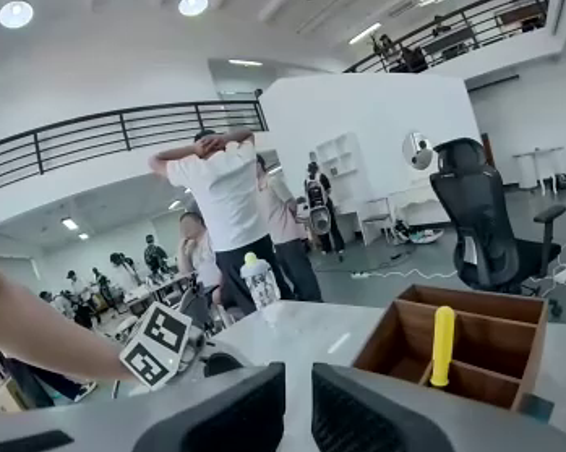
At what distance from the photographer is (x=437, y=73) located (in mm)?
3734

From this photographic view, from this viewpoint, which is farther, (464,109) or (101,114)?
(101,114)

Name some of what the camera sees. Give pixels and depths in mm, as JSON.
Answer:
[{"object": "container", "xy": [484, 344], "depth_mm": 207}]

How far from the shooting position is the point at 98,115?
11.657 feet

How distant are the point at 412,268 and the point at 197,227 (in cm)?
230.3

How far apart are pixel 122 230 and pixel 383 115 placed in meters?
5.969

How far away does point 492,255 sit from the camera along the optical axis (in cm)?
105.4

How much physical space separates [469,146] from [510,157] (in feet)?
15.738

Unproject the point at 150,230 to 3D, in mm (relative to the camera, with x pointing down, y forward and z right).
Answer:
(87, 5601, -3241)

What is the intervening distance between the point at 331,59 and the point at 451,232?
6782mm

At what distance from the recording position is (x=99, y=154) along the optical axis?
3553mm

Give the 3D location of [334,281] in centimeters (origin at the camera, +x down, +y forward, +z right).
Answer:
(68.0, 292.9, 64.1)

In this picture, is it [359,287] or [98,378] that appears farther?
[359,287]

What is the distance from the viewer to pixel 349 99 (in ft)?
12.718

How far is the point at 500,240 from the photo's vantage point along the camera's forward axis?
39.11 inches

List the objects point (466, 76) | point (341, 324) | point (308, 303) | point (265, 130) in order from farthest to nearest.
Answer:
point (265, 130) → point (466, 76) → point (308, 303) → point (341, 324)

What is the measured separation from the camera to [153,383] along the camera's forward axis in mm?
254

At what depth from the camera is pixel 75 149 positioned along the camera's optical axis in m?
3.331
